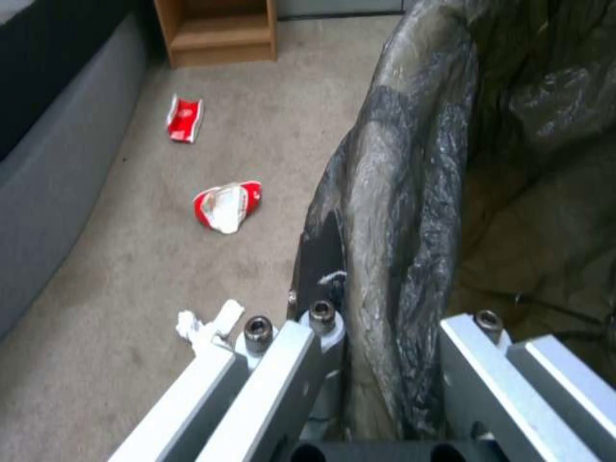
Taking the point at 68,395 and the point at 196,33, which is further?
the point at 196,33

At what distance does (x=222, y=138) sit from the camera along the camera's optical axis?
91.6 cm

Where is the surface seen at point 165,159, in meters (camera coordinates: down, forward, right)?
(-0.158, 0.876, -0.396)

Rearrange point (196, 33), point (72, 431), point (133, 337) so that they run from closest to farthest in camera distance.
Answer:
point (72, 431) → point (133, 337) → point (196, 33)

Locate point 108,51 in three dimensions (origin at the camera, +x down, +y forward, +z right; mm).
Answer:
(-383, 863, -553)

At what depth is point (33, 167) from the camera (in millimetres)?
599

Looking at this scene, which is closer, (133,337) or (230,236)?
(133,337)

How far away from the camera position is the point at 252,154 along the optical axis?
2.838 feet

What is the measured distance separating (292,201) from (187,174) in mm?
302

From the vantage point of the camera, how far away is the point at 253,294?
61.5 cm

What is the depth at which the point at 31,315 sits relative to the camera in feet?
2.006

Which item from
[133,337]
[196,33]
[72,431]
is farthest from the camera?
[196,33]

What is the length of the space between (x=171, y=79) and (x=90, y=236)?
0.584 m

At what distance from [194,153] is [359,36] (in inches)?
30.92

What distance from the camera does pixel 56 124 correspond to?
0.654 m

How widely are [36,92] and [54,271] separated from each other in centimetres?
28.0

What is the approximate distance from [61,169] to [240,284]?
0.438 metres

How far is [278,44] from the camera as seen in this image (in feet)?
4.103

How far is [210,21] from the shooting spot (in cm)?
123.8

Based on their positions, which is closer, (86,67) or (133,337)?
(133,337)

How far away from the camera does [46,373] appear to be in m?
0.547

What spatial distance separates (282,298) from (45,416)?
41.6 cm

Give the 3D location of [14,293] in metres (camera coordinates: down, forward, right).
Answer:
(0.083, 0.587, -0.555)
